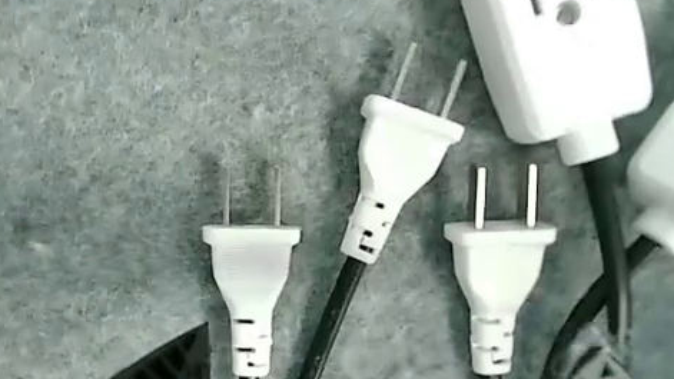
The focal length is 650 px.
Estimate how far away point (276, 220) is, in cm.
16.3
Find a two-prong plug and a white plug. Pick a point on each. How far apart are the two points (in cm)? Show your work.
Two-prong plug: pixel (497, 252), depth ≈ 15.2 cm
White plug: pixel (405, 142), depth ≈ 14.9 cm
Offset in the image plane ≈ 3.4 cm
Depth offset = 15.2 - 14.9 = 0.3 cm
Distance = √(offset in the image plane² + depth offset²) = √(3.4² + 0.3²) = 3.4 cm
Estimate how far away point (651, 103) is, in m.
0.155
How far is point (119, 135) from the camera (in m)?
0.165
